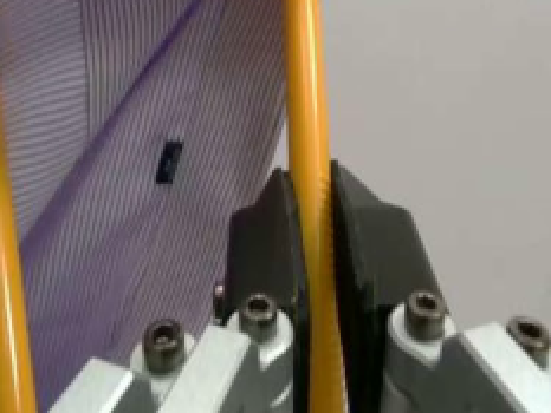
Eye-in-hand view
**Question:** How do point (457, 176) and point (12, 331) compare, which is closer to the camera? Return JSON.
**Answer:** {"estimate": "point (12, 331)"}

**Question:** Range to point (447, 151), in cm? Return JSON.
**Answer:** {"estimate_cm": 57.0}

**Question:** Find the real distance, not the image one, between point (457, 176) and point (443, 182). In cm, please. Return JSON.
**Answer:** {"estimate_cm": 1.8}

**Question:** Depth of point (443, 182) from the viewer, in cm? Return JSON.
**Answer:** {"estimate_cm": 56.8}

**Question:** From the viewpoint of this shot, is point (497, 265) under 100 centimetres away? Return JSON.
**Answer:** {"estimate": true}

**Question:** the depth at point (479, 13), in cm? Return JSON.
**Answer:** {"estimate_cm": 57.6}

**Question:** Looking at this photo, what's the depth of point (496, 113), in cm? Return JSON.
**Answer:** {"estimate_cm": 56.6}

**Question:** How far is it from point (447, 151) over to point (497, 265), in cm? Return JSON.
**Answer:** {"estimate_cm": 11.4}

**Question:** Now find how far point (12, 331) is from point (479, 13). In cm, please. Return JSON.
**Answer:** {"estimate_cm": 58.4}

